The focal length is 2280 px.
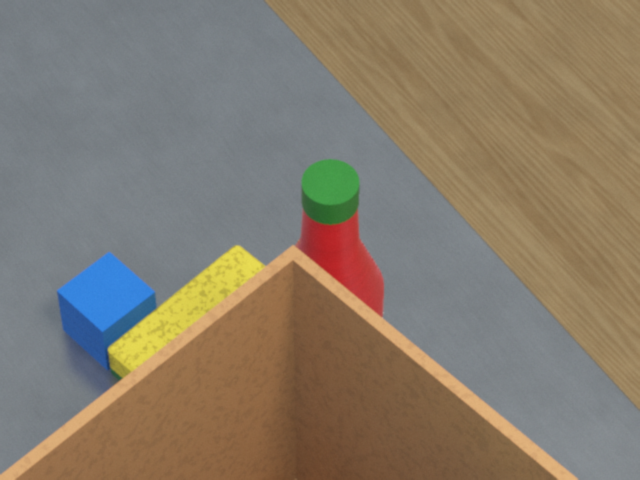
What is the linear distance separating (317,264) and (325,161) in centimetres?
6.0

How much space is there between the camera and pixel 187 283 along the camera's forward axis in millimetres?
1393

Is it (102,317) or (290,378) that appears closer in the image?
(290,378)

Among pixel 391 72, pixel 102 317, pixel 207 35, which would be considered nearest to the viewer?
pixel 102 317

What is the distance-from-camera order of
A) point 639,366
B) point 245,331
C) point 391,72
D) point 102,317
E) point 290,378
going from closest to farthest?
point 245,331
point 290,378
point 102,317
point 639,366
point 391,72

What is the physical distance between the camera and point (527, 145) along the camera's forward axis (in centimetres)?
268.8

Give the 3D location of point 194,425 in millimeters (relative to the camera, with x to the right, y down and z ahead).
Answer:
(-66, 97, 1194)

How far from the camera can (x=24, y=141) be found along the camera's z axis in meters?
1.492

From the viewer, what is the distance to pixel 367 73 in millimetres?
2754

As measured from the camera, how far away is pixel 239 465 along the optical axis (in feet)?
4.157

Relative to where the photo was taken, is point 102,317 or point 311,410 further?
point 102,317

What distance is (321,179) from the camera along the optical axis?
3.871 ft

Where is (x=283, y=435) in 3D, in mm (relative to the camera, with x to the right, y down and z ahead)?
(-21, 110, 1287)

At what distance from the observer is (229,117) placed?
1504 mm

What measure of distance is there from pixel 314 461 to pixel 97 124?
1.044 feet

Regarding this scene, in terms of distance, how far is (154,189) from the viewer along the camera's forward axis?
1468mm

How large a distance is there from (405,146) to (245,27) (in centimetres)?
114.6

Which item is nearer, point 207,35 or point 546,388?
point 546,388

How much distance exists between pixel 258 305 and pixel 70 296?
0.234 metres

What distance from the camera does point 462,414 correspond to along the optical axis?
3.681 feet

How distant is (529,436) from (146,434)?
11.47 inches

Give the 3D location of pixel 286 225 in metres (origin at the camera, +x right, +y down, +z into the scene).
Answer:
(-0.021, -0.009, 1.451)

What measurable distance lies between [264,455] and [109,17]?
1.319 feet
